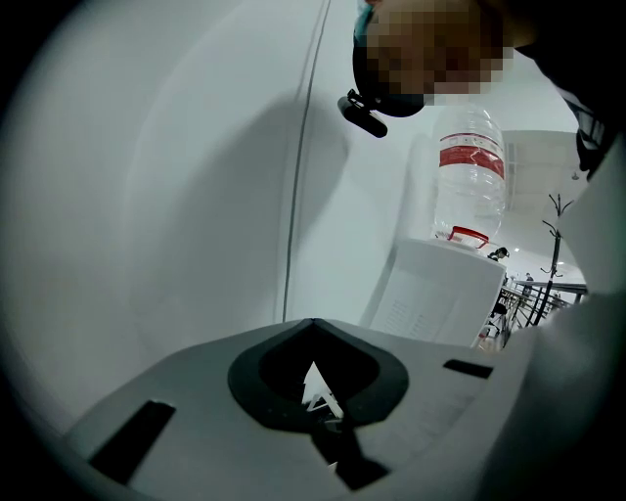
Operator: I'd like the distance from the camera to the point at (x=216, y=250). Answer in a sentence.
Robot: The depth is 0.207 m.
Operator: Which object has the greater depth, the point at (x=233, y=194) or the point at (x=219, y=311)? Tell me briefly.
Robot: Farther: the point at (x=219, y=311)
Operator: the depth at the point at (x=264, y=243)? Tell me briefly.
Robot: Somewhere near 0.238 m.
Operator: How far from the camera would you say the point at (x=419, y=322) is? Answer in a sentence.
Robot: That's 0.297 m.
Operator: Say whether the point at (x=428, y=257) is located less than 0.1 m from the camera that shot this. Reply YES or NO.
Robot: NO
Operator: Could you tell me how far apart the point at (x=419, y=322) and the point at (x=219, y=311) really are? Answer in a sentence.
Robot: They're about 0.442 m apart.
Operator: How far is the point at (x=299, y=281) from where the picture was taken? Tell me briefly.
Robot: Depth: 0.286 m.
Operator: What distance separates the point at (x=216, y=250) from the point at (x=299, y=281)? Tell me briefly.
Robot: Approximately 0.159 m.
